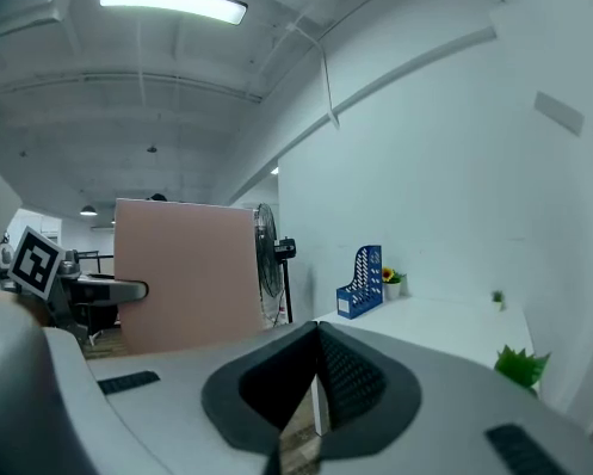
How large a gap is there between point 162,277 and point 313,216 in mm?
1387

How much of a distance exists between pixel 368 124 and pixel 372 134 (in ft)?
0.30

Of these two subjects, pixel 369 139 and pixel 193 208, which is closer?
pixel 193 208

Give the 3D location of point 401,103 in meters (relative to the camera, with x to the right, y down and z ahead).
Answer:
(0.609, -0.813, 0.819)

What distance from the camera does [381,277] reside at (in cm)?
82.1

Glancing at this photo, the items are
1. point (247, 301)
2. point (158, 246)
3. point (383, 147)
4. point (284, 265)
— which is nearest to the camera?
point (158, 246)

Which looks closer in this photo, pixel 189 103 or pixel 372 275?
pixel 372 275

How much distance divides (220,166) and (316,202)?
4.50 meters

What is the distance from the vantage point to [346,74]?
1082 mm

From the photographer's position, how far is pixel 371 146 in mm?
1027

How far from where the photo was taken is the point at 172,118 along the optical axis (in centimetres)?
282.3

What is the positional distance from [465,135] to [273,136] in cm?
206.0

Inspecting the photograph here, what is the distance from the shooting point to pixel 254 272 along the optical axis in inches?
13.93

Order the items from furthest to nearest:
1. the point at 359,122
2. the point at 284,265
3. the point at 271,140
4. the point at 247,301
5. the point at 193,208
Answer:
the point at 271,140, the point at 284,265, the point at 359,122, the point at 247,301, the point at 193,208

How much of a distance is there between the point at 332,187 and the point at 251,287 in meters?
1.18

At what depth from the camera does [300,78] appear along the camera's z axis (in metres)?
1.62

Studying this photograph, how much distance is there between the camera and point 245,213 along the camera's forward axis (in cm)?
34.7

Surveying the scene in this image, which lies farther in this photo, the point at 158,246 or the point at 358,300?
the point at 358,300

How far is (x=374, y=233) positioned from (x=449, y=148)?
24.96 inches

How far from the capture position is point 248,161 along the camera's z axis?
2899mm

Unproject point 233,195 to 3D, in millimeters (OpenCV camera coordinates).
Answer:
(-1375, -908, 3788)

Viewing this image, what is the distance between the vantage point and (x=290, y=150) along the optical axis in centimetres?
188.7

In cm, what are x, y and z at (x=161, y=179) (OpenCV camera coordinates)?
(-402.3, -168.0, 464.3)
